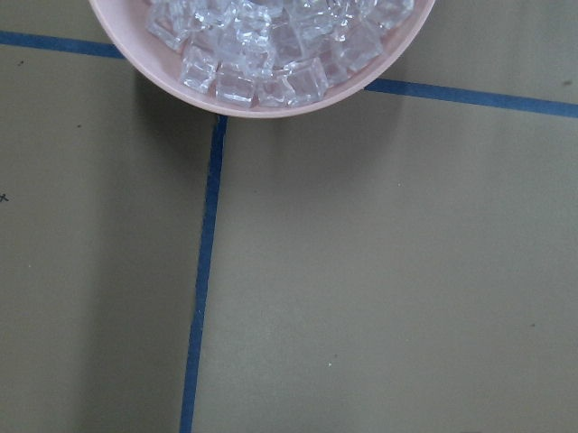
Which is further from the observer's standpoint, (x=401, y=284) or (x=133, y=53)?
(x=401, y=284)

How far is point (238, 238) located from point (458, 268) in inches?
7.06

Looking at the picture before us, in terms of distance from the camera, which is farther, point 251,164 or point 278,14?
point 251,164

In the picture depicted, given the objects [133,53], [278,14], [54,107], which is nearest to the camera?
[133,53]

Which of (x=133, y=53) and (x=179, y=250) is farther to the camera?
(x=179, y=250)

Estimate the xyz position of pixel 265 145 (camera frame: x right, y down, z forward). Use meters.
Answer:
(-0.019, -0.055, 0.330)

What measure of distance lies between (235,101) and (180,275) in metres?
0.152

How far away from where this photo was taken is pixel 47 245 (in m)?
0.339

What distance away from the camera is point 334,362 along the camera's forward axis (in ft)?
1.136

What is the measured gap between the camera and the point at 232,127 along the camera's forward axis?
32.9 centimetres

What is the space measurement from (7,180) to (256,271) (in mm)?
213

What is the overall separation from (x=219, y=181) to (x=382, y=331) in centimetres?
18.1

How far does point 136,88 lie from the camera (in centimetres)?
32.7

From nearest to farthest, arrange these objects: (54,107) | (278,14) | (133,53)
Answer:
1. (133,53)
2. (278,14)
3. (54,107)

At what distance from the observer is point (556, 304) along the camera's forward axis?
0.340 m

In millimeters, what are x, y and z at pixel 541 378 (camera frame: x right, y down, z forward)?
(209, 136, 346)

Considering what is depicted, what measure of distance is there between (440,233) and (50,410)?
358 millimetres

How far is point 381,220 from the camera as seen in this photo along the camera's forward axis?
1.100 feet

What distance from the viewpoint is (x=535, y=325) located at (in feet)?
1.123

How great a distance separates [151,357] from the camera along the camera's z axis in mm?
347

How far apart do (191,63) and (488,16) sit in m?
0.228

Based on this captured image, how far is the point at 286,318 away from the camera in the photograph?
343 millimetres

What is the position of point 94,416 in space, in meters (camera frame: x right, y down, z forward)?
(-0.165, 0.170, 0.352)
